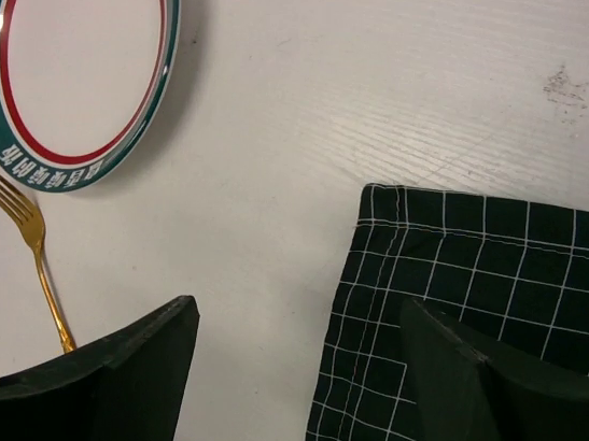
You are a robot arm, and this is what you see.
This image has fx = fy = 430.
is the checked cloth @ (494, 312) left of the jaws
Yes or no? no
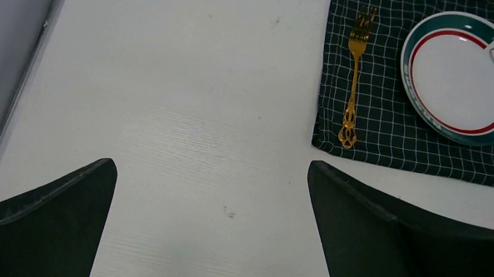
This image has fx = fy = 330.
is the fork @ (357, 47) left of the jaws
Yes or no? no
